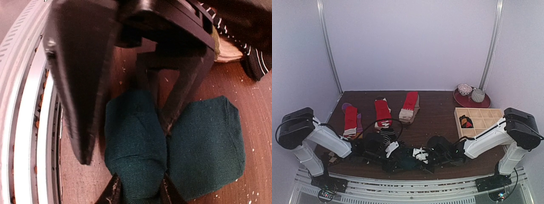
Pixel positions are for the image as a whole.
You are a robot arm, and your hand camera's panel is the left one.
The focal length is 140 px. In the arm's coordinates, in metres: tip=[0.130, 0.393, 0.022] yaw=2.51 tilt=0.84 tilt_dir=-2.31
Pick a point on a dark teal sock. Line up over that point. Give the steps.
Dark teal sock: pixel (200, 140)
Where the gripper would land: (140, 178)
Offset right in the picture ≈ 0.056 m
Offset up in the picture ≈ 0.027 m
Picture right, in the arm's axes = (cos(yaw), sin(yaw)) = (cos(2.51), sin(2.51)) = (-0.807, 0.590)
Picture up, in the arm's axes = (-sin(yaw), cos(yaw)) = (-0.590, -0.807)
Move = offset right × picture right + offset up × picture up = 0.056 × (-0.807, 0.590) + 0.027 × (-0.590, -0.807) = (-0.061, 0.011) m
Target = tip + move = (0.130, 0.393) + (-0.061, 0.011) = (0.069, 0.404) m
Length of the move = √((-0.061)² + 0.011²) = 0.062 m
Already lined up (within 0.02 m)? 0.062 ≥ 0.02, so no
